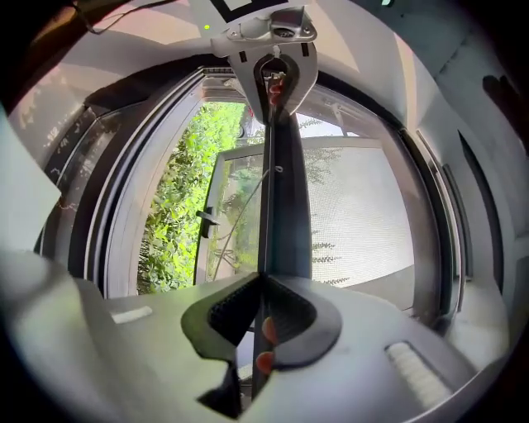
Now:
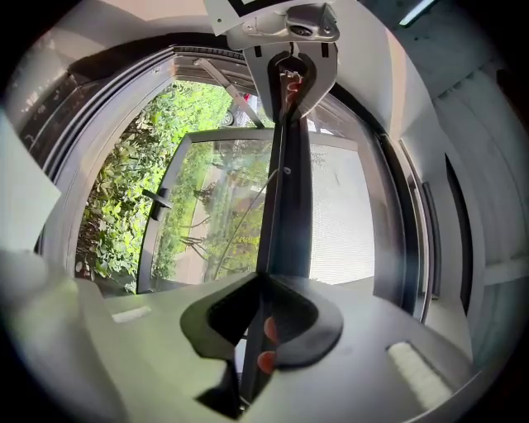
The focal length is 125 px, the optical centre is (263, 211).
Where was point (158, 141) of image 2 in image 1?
[190, 162]
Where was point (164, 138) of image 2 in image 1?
[195, 159]
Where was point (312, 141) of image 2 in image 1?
[337, 145]
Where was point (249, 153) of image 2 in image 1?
hidden
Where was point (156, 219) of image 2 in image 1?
[207, 237]
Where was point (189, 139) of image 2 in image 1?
[223, 157]
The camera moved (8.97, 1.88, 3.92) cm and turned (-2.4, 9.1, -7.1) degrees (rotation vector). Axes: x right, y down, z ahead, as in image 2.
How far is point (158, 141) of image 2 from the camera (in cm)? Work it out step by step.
In image 1: (190, 162)
Lens distortion: too large to triangulate
Estimated depth ≈ 44.5 cm
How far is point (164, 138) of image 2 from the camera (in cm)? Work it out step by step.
In image 1: (195, 159)
Lens distortion: too large to triangulate
Estimated depth ≈ 47.2 cm
